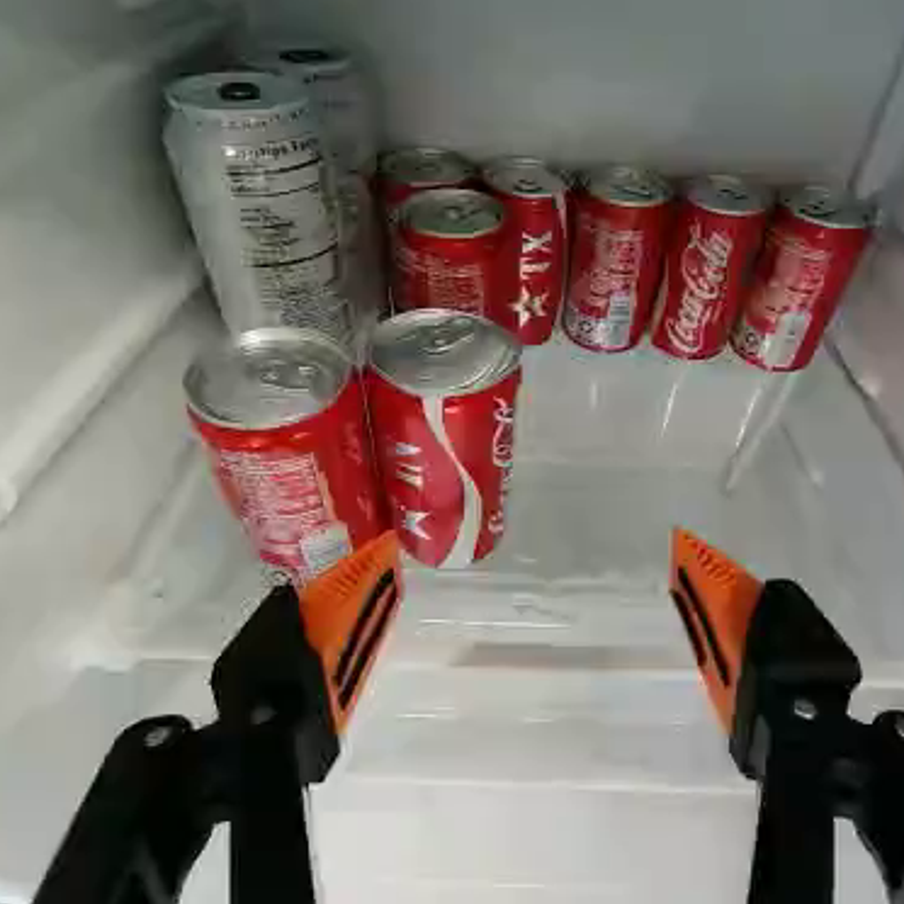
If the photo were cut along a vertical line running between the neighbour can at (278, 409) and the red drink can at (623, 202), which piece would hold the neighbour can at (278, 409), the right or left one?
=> Left
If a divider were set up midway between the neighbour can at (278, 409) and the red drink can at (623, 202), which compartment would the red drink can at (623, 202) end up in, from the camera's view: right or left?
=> Right
